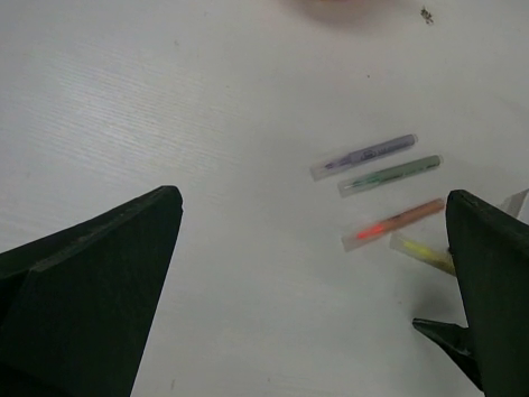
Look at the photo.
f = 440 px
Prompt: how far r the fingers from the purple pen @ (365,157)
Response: ~27.0 cm

